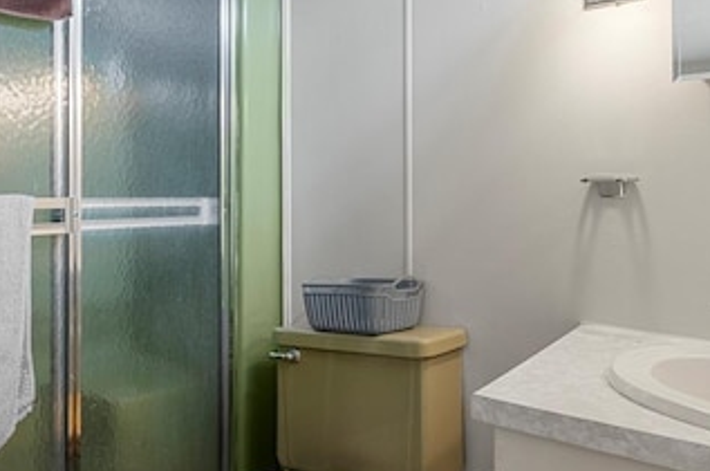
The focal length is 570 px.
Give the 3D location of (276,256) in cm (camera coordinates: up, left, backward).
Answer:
(-6, 24, -186)

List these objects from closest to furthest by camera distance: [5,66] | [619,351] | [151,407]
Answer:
[619,351]
[5,66]
[151,407]

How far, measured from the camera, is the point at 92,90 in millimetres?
1506

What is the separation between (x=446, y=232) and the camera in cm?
150

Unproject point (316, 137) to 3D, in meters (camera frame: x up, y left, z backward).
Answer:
(0.31, 0.11, -1.77)

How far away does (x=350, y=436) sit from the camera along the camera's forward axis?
4.89 feet

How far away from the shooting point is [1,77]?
137cm

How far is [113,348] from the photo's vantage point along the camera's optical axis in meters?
1.60

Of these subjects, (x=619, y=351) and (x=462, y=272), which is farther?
(x=462, y=272)

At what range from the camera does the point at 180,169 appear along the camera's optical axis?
1694 millimetres

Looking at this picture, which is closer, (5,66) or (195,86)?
(5,66)

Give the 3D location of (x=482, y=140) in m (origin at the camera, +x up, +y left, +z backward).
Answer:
(0.25, -0.34, -1.42)

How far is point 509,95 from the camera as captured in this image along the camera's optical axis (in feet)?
4.49

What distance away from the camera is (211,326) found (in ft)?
5.83

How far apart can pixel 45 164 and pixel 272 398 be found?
0.94 m

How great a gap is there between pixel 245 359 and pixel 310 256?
14.3 inches

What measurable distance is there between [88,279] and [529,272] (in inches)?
43.6

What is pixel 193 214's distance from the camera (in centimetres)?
173

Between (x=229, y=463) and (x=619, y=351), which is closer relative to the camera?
(x=619, y=351)

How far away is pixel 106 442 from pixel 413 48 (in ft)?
4.33

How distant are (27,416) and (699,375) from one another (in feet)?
4.79

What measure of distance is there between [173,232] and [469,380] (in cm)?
92

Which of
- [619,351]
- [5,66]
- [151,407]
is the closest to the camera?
[619,351]
